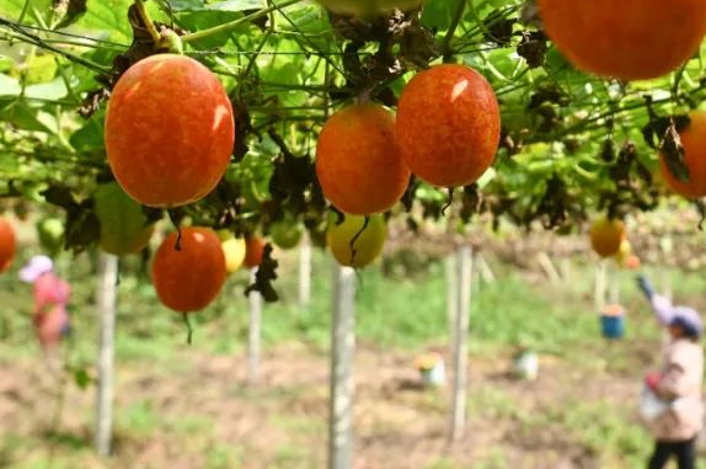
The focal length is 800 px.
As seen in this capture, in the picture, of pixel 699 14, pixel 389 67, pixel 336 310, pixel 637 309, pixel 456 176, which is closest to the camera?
pixel 699 14

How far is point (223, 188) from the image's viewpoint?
2373 millimetres

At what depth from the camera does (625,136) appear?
8.75ft

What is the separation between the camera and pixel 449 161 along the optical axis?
1020mm

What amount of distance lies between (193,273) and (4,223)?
1.56 metres

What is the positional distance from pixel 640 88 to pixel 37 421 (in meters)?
9.61

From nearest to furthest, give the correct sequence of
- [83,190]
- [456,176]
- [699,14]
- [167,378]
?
[699,14], [456,176], [83,190], [167,378]

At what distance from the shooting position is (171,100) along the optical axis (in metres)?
0.98

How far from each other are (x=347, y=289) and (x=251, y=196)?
313cm

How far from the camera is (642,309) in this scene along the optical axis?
17.5 meters

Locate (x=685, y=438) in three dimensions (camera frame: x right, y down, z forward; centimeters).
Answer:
(314, 193, 738)

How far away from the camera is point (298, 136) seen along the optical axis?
2581mm

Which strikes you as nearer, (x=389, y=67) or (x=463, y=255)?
(x=389, y=67)

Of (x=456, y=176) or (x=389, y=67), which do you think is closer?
(x=456, y=176)

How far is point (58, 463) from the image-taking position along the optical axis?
885 cm

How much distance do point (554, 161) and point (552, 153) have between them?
0.09 m

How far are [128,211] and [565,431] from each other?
29.1 feet

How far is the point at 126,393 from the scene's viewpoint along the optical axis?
11772 millimetres

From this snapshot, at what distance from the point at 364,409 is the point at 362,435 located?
1.07 meters

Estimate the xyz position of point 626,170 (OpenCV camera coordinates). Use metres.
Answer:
(0.76, -0.18, 2.14)

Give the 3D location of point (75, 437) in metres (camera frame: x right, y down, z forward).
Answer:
(-3.04, 2.23, 9.64)

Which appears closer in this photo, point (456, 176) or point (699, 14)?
point (699, 14)

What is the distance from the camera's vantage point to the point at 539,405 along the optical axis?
11.2m
